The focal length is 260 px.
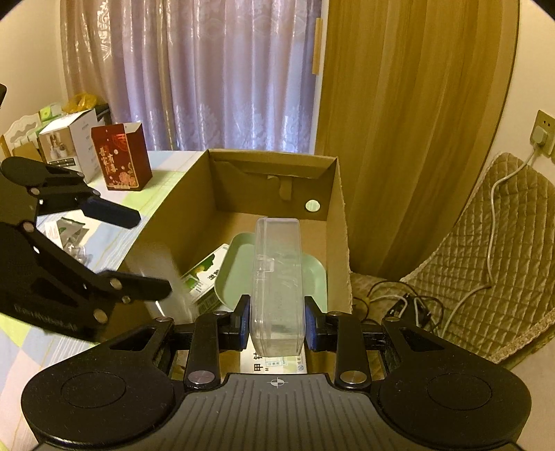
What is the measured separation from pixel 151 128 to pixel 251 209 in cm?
140.4

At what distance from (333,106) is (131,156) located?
0.474m

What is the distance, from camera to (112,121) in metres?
1.413

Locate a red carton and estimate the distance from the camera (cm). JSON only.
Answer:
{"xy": [119, 161], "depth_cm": 47.9}

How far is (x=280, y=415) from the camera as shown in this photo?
0.045m

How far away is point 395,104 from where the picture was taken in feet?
1.684

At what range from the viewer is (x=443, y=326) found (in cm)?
57.0

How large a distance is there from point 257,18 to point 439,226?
4.316 feet

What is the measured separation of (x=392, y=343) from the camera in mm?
72

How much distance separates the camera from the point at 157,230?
28.4 cm

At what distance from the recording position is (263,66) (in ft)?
3.900

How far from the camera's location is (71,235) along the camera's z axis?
1.324 feet

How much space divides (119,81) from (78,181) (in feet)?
5.557

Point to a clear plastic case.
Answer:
[276,284]

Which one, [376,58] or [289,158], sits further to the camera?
[376,58]

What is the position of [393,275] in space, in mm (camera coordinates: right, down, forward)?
(449, 136, 921)

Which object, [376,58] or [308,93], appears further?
[308,93]

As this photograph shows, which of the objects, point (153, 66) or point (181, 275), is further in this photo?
point (153, 66)

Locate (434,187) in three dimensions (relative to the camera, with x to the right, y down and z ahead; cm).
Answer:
(46.0, -15.4, 64.8)
